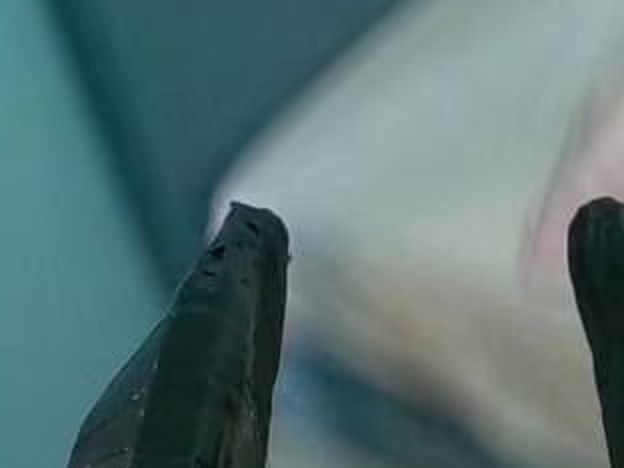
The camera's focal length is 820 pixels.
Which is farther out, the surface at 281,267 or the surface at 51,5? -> the surface at 51,5
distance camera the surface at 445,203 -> It's roughly 82.8 centimetres from the lens.
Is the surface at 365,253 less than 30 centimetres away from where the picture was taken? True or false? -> False.
